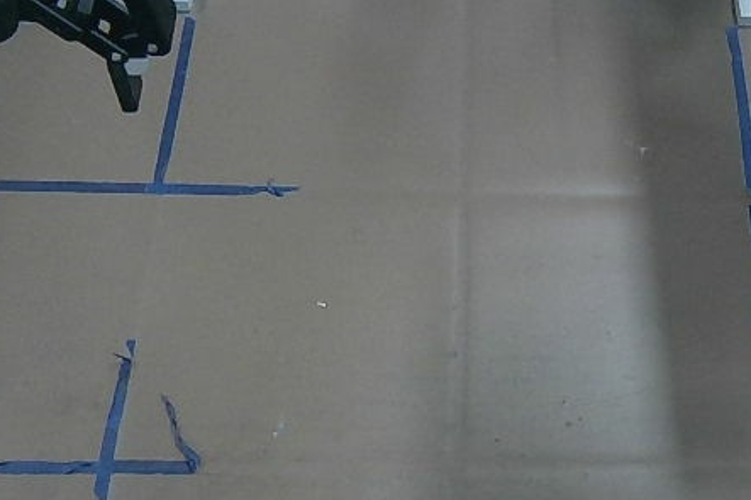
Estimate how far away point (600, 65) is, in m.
1.044
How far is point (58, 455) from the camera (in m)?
0.842
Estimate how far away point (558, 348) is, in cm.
90.5
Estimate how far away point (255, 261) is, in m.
0.935
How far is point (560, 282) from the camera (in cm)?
93.9
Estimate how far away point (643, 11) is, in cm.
108.6
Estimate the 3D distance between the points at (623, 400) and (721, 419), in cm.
7.5
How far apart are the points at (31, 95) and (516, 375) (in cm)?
48.2
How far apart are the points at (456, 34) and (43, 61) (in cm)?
35.5
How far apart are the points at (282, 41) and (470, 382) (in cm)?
37.3
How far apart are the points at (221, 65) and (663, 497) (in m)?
0.536
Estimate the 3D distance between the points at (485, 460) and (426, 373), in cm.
8.2
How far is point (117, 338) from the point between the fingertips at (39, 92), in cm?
33.3
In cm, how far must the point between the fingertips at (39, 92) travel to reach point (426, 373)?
36.9
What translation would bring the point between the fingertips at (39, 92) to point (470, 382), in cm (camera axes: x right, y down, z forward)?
19.9, 17.0, 28.7
